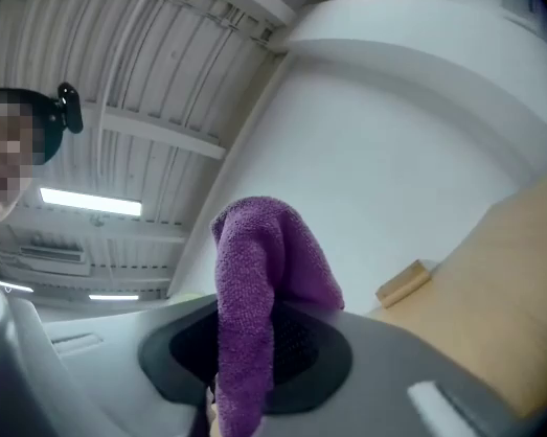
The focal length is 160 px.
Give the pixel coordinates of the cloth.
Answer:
(255,290)

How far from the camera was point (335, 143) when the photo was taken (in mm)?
881

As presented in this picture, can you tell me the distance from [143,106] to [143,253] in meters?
2.562

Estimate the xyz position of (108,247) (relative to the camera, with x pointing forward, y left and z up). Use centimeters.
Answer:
(184.1, 280.9, -53.0)

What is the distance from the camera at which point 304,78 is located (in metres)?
1.025

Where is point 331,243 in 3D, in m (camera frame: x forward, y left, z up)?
(0.875, -0.323, -0.137)

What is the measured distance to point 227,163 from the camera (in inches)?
62.21

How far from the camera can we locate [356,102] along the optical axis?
2.556ft

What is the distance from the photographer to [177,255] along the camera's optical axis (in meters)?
2.727

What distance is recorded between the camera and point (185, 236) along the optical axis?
2.276 metres

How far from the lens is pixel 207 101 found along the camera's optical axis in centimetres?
130.4

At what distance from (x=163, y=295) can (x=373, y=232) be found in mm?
4825

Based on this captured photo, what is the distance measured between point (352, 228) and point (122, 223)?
2697 mm

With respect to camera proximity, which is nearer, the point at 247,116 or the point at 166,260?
the point at 247,116

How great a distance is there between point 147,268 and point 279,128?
144.15 inches

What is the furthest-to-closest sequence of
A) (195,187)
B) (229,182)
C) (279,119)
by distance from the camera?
(195,187), (229,182), (279,119)

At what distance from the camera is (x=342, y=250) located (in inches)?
32.47
